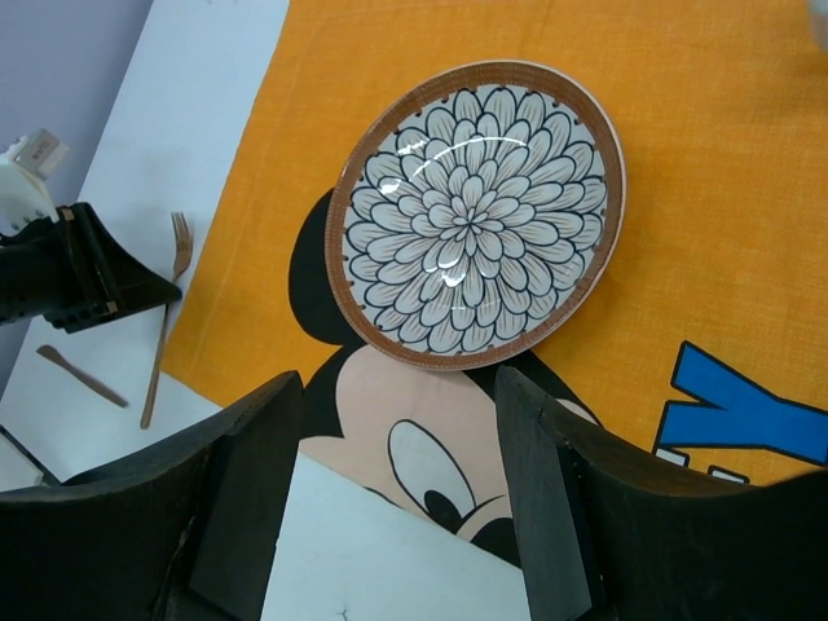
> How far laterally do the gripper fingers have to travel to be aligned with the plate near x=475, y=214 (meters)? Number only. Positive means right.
0.046
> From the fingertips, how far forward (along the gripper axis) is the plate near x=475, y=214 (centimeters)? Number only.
19.3
